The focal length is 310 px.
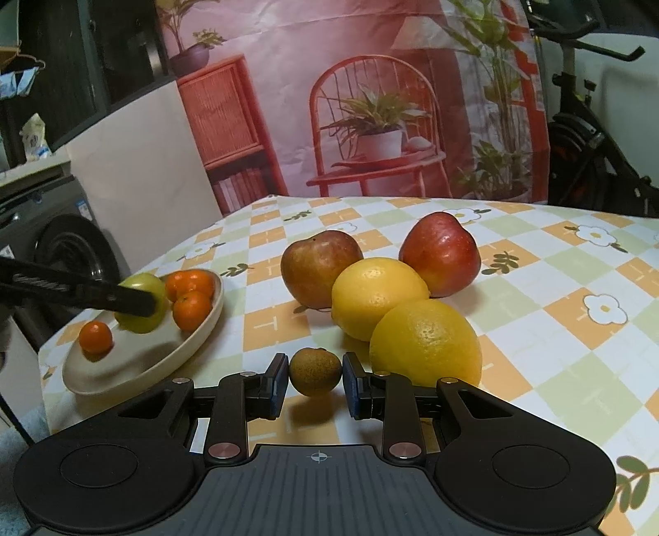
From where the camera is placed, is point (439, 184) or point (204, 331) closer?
point (204, 331)

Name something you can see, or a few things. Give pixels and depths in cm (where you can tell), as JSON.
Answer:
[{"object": "printed backdrop", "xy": [371, 103], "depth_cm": 77.6}, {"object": "washing machine", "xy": [50, 239]}, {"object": "held apple", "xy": [156, 287], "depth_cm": 21.9}, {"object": "small brownish round fruit", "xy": [315, 371], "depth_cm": 13.3}, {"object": "plate", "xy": [136, 363], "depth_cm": 24.6}]

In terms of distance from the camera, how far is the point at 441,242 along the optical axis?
0.644 ft

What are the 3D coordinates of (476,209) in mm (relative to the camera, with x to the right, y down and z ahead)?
(213, -103, 358)

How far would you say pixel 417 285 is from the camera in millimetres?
183

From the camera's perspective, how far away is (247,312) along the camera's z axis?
284mm

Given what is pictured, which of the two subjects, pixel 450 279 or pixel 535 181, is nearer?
pixel 450 279

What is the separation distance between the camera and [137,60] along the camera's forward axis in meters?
0.917

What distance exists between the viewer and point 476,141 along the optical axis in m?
0.851

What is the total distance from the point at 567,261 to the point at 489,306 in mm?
112

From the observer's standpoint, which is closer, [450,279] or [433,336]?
[433,336]

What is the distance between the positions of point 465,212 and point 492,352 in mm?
251

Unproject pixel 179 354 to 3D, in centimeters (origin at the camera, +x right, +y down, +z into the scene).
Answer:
(-10.0, 4.9, 20.9)

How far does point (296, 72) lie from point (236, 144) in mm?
271

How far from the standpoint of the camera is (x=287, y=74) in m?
0.709

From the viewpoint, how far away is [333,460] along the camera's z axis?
56 millimetres

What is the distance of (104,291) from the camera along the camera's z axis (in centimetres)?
17.1

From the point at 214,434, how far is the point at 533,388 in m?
0.164
